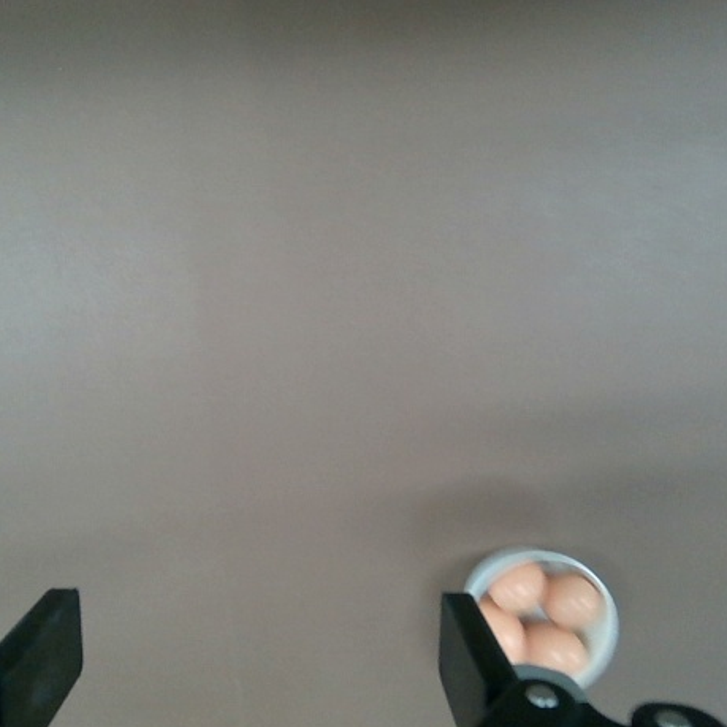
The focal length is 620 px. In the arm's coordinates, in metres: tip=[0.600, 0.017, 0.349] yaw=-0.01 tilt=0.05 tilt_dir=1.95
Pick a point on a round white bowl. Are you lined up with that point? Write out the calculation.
Round white bowl: pixel (601, 634)
Spot straight below the gripper: (297, 426)
Error right in the picture ~ 0.237 m
Error up in the picture ~ -0.163 m
Picture right, in the arm's axes = (cos(yaw), sin(yaw)) = (cos(-0.01), sin(-0.01)) = (1.000, -0.010)
Picture up, in the arm's axes = (-sin(yaw), cos(yaw)) = (0.010, 1.000)
Move = error right * picture right + error up * picture up = 0.237 * (1.000, -0.010) + (-0.163) * (0.010, 1.000) = (0.235, -0.165) m
New position = tip + move = (0.600, 0.017) + (0.235, -0.165) = (0.835, -0.148) m
Length of the move = sqrt(0.235**2 + (-0.165)**2) = 0.287 m
Lined up (within 0.02 m)? 0.287 >= 0.02, so no
